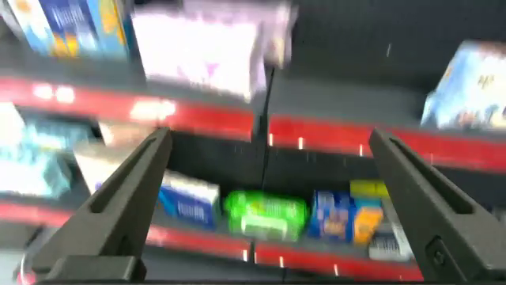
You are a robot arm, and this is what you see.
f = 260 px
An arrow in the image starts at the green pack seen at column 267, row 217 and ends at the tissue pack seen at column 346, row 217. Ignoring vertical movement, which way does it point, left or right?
right
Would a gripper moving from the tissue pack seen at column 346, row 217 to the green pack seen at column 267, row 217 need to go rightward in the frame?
no
